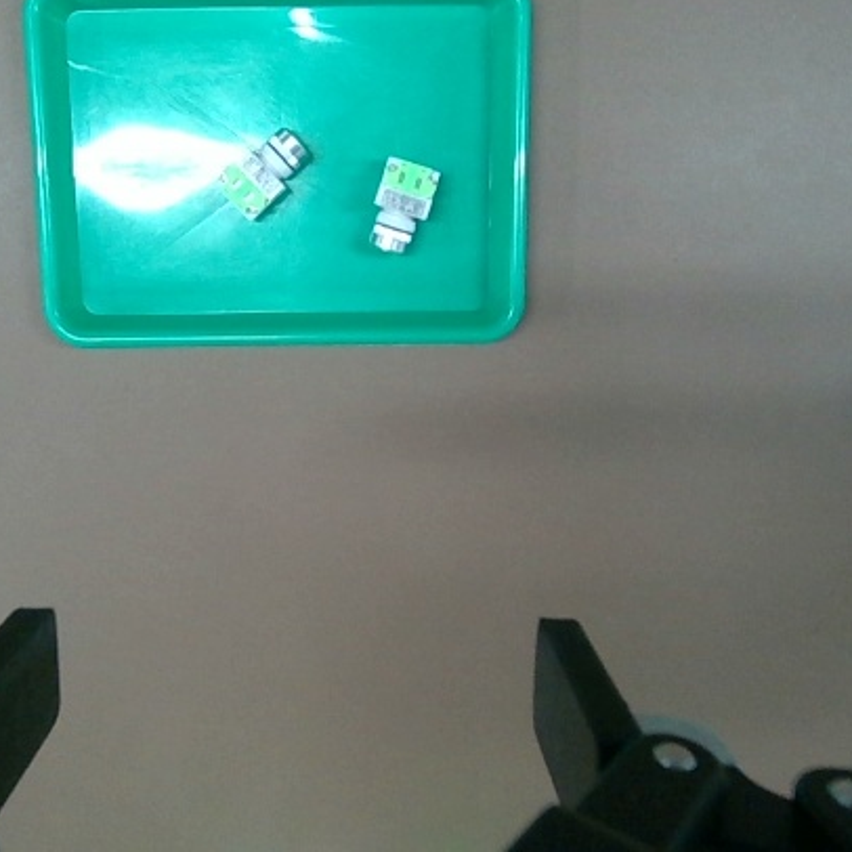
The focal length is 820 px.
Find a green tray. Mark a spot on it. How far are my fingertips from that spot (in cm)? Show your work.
Where the fingertips would meet: at (297, 665), depth ≈ 16.4 cm
Green tray: at (166, 70), depth ≈ 56.6 cm
Forward = object depth - fingertip depth = 56.6 - 16.4 = 40.2 cm
Right of the fingertips ≈ -11.6 cm
Down from the fingertips ≈ -26.2 cm
Total distance = √(forward² + right² + down²) = √(40.2² + (-11.6)² + (-26.2)²) = 49.4 cm
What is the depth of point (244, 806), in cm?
66.4
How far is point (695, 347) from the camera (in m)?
0.603
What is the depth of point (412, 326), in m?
0.580
